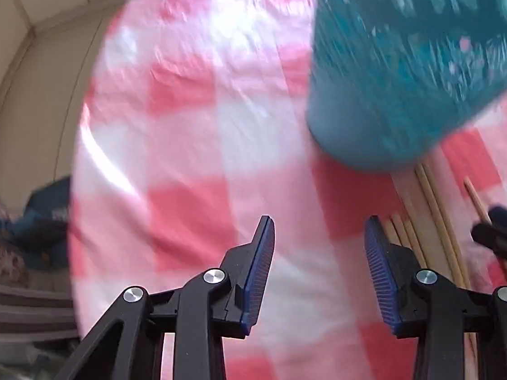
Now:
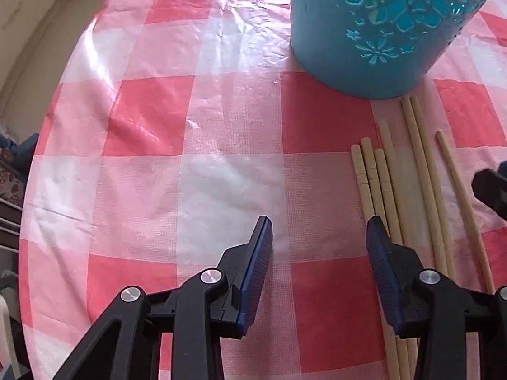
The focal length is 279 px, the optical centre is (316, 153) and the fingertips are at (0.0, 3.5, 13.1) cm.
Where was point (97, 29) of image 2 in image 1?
[94, 124]
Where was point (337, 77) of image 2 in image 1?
[360, 157]
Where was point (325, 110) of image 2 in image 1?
[354, 193]
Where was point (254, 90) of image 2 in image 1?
[287, 183]
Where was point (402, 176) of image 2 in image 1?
[427, 241]
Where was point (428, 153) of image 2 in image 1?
[444, 214]
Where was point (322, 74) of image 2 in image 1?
[345, 155]
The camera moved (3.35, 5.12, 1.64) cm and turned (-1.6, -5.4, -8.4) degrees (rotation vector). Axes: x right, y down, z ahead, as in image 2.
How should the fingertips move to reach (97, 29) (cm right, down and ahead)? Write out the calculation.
Match in image 1: (94, 124)
Lens distortion: too large to triangulate
Estimated depth ~ 16.1 cm
Right of the camera ~ -18.4 cm
Down from the camera ~ -10.4 cm
From the fingertips = (right, down, depth) - fingertips = (-18.4, -10.4, 16.1) - (0.0, 3.5, 13.1) = (-18.4, -13.9, 3.0) cm
Between the fingers? no
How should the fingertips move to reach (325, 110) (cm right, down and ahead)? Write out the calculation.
Match in image 1: (354, 193)
Lens distortion: small
With the camera's turn undone = (354, 193) rotated by (1.6, 5.4, 8.4) degrees = (375, 193)
Disparity in y = 193 - 110 = 83 px
Pixels from centre = 193 - 153 = 40 px
Depth = (focal length * move down - pixels from centre * move ahead) / disparity = (279 * 5.12 - 40 * 1.64) / 83 = (1428.48 - 65.6) / 83 = 1362.88 / 83 = 16.4 cm
Right of the camera = (x - centre x) * depth / focal length = (325 - 316) * 16.4 / 279 = 0.5 cm
Down from the camera = (y - centre y) * depth / focal length = (110 - 153) * 16.4 / 279 = -2.5 cm
From the fingertips = (right, down, depth) - fingertips = (0.5, -2.5, 16.4) - (0.0, 3.5, 13.1) = (0.5, -6.0, 3.3) cm
Between the fingers? no
